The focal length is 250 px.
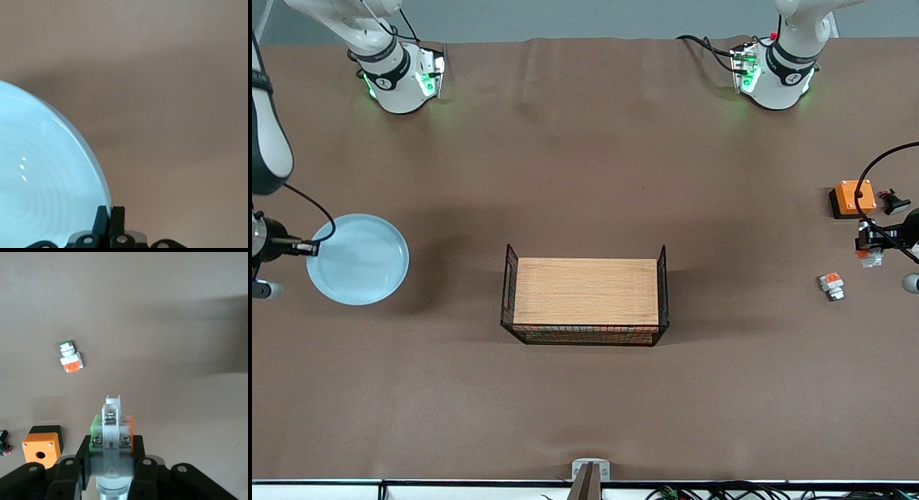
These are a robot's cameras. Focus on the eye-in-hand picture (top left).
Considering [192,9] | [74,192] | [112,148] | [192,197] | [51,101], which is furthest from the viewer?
[192,197]

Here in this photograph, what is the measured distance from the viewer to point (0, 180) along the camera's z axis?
179 mm

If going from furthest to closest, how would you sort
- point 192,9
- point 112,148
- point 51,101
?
point 112,148
point 51,101
point 192,9

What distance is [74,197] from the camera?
16.8cm

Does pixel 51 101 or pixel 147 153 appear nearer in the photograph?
pixel 51 101

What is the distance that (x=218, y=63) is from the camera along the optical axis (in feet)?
1.218

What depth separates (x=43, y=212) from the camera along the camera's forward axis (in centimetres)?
17.6

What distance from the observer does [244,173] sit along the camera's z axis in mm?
432

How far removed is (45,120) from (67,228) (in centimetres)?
7.8

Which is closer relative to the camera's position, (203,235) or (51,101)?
(51,101)

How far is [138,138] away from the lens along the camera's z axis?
0.404 metres

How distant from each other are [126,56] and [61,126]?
0.770 ft

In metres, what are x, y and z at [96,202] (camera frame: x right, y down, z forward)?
(-0.019, 0.052, 0.164)

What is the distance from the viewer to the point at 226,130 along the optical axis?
40.6 cm

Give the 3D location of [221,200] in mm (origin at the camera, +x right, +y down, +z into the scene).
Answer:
(178, 139, 448)

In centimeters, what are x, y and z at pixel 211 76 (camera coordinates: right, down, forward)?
(13.2, -7.3, 37.7)

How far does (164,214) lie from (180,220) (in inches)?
1.32

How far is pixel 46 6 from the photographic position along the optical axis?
1.113ft

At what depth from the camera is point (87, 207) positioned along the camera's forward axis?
0.167 metres

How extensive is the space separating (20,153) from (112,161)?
9.93 inches

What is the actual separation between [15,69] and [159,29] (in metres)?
0.215
